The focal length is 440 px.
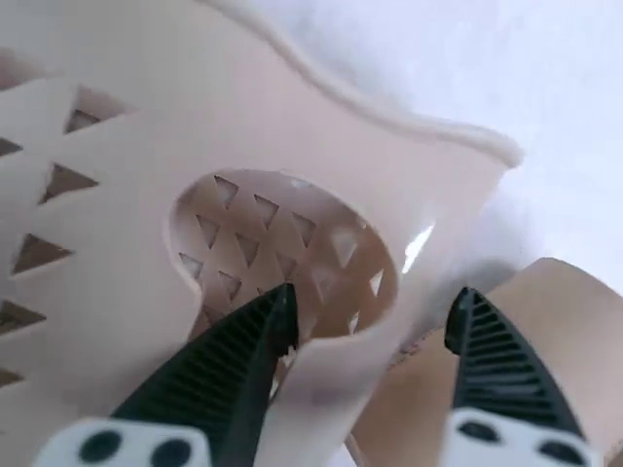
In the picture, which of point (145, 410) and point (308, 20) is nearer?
point (145, 410)

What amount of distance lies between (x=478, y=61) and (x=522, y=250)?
85 millimetres

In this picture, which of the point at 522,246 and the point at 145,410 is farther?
the point at 522,246

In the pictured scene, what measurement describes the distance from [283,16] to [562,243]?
0.157 meters

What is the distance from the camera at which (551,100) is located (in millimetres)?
182

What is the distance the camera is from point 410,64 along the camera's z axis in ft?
0.564

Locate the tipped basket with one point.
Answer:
[147,244]

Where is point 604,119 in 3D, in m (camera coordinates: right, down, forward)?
(0.122, -0.049, 0.188)

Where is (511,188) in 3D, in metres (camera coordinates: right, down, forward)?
(0.083, -0.020, 0.192)

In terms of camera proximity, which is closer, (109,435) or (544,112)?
(109,435)

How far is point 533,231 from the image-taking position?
0.200 metres

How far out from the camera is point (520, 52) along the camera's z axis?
17.5cm

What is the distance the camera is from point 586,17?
0.176 metres

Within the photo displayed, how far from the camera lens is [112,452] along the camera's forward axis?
72 millimetres

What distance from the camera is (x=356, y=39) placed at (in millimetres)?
168

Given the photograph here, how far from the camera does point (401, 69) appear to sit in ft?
0.564

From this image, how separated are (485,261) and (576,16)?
0.106m

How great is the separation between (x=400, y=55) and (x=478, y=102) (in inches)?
1.47
